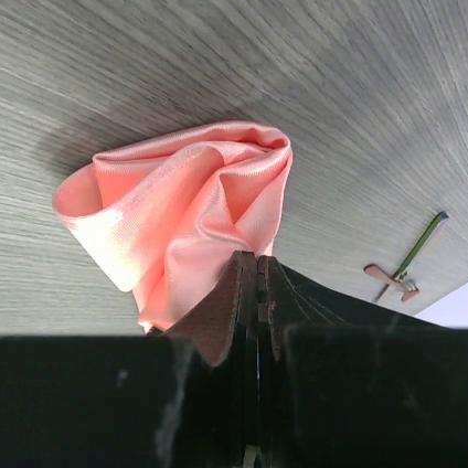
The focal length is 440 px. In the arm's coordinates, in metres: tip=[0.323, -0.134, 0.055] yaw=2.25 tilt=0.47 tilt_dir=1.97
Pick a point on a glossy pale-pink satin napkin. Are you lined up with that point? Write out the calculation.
Glossy pale-pink satin napkin: at (161, 208)
Spot straight below the gripper: (239, 228)
Gap right in the picture ~ -0.022 m
Gap up in the picture ~ 0.006 m
Picture right, in the arm's axes = (cos(yaw), sin(yaw)) = (cos(2.25), sin(2.25)) = (-0.628, 0.778)
Picture up, in the arm's axes = (-sin(yaw), cos(yaw)) = (-0.778, -0.628)
Move = gap right * picture right + gap up * picture up = -0.022 * (-0.628, 0.778) + 0.006 * (-0.778, -0.628) = (0.009, -0.021) m
New position = tip + move = (0.323, -0.134) + (0.009, -0.021) = (0.332, -0.155) m
Distance to move = sqrt(0.009**2 + (-0.021)**2) = 0.023 m
Lined up (within 0.02 m)? 0.023 >= 0.02, so no
